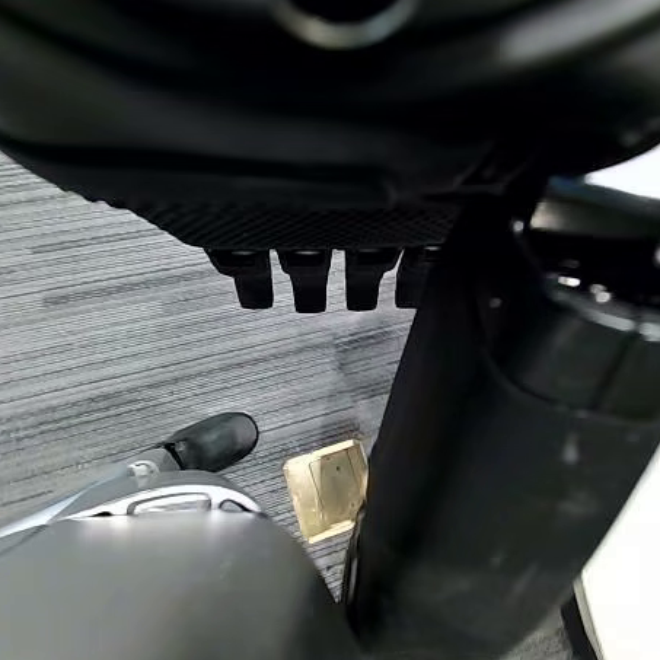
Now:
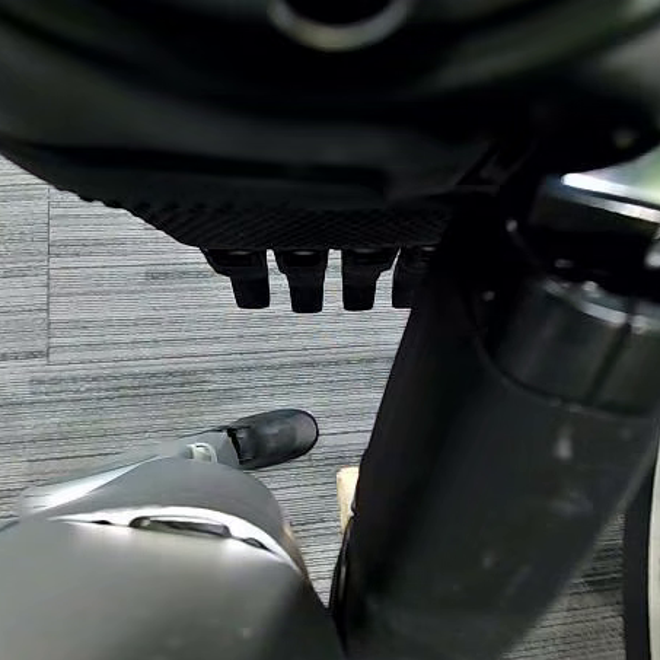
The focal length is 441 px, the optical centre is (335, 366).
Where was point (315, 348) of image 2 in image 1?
[241, 349]
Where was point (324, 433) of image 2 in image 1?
[264, 430]
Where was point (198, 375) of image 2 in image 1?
[123, 395]
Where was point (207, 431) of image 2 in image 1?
[144, 451]
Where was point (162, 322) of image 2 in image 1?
[72, 348]
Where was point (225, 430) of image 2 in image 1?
[162, 446]
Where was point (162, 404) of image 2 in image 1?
[90, 432]
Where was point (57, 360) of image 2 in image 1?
out of view
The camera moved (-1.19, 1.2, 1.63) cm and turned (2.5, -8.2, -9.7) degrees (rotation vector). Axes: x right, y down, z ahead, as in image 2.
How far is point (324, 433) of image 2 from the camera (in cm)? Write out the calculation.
Same point in image 1: (264, 430)
Lens distortion: small
Corrected for the turn = (264, 430) rotated by (-2.5, 8.2, 9.7) degrees = (316, 441)
Disparity in x = 316 − 324 = -8 px, too small to triangulate
Depth ≈ 59.8 cm
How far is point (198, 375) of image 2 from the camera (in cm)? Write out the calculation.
Same point in image 1: (123, 395)
Lens distortion: small
Corrected for the turn = (123, 395) rotated by (-2.5, 8.2, 9.7) degrees = (192, 383)
Disparity in y = 383 − 375 = 8 px, too small to triangulate
Depth ≈ 59.6 cm
